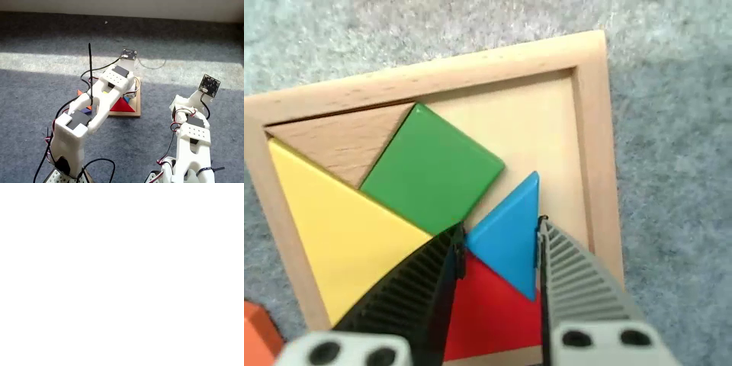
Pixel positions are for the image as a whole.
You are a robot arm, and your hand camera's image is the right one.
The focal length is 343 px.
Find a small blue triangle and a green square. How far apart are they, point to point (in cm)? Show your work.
Small blue triangle: at (510, 206), depth ≈ 11.3 cm
Green square: at (431, 171), depth ≈ 11.5 cm
Gap across the image ≈ 2.9 cm
Depth gap = 11.5 - 11.3 = 0.2 cm
Distance = sqrt(gap across the image^2 + depth gap^2) = sqrt(2.9^2 + 0.2^2) = 2.9 cm
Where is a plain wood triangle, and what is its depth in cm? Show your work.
Position in the image: (343, 141)
Edge pixels: (339, 114), (351, 185)
Size in pixels = sqrt((351 - 339)^2 + (185 - 114)^2) = 72 px
Actual size ≈ 2.4 cm
Distance = focal length * actual size / size in pixels = 343 * 2.4 / 72 = 11.4 cm
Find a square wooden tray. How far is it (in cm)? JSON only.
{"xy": [591, 137], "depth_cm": 11.5}
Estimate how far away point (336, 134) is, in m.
0.11
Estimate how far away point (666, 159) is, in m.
0.13
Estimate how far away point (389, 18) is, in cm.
11.2
